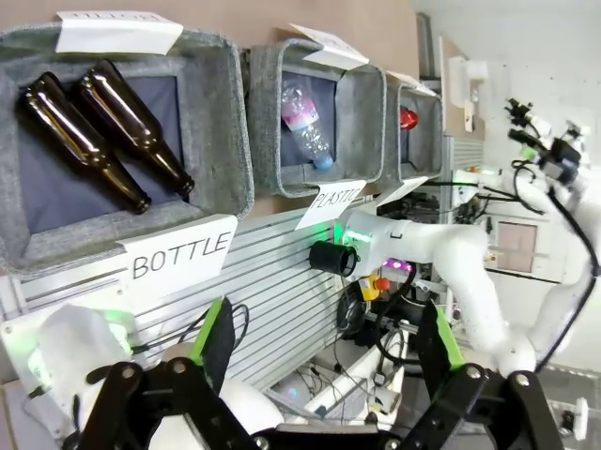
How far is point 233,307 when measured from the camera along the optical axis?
0.718 m

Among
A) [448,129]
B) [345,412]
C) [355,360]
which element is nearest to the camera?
[345,412]

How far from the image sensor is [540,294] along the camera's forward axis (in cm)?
258.0

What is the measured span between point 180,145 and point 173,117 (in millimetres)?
38

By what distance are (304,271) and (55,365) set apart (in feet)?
2.114

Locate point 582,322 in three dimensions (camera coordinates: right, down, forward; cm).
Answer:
(262.8, 85.8, 231.3)

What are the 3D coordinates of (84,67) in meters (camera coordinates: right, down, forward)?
(-0.240, -0.181, 0.294)

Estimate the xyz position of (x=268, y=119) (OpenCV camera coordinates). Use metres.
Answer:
(-0.043, -0.145, 0.430)

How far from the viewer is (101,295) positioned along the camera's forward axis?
48.4cm

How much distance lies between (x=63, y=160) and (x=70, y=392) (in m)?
0.274

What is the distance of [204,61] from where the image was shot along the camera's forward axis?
1.240 ft

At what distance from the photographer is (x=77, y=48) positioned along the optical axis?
24.7 centimetres

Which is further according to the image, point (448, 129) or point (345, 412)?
point (448, 129)

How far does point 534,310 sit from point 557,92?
6.743 ft

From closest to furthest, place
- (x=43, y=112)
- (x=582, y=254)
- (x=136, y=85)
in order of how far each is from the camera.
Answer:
(x=43, y=112)
(x=136, y=85)
(x=582, y=254)

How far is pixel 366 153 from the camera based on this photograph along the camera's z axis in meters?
0.654

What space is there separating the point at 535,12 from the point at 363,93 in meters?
3.217

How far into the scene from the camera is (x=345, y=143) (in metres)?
0.663

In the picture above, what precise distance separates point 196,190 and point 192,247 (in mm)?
107

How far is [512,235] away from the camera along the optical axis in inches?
87.82

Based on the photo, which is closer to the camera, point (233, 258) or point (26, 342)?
point (26, 342)

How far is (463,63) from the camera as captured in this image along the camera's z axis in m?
1.725
